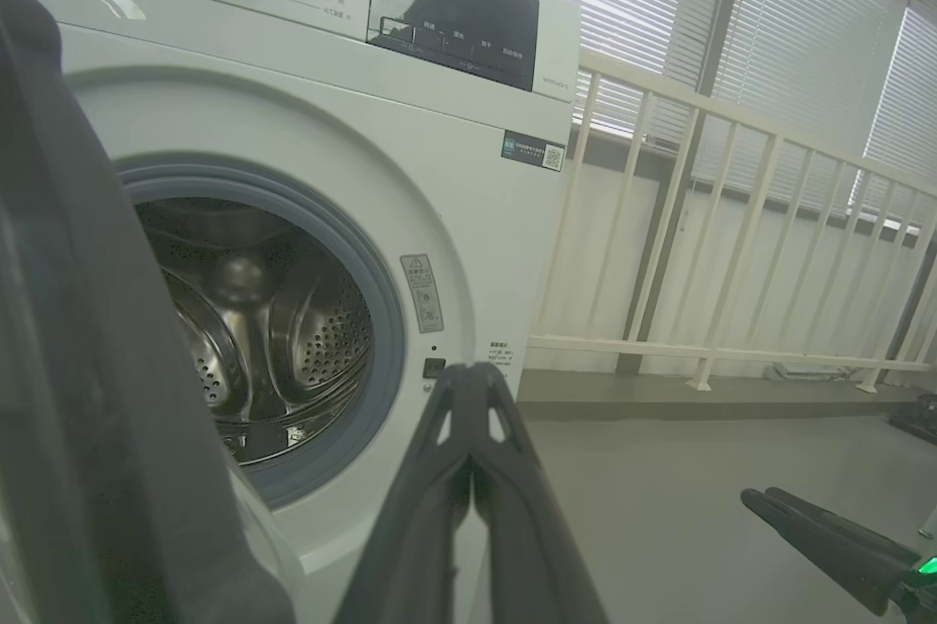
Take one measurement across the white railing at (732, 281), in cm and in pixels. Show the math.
Actual size ~ 83.3 cm
Endpoints: (695, 385), (788, 127)
Size in pixels = sqrt((788 - 695)**2 + (385 - 127)**2) = 274 px
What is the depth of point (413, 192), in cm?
43.1
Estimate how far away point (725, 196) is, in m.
1.470
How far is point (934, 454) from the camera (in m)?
1.576
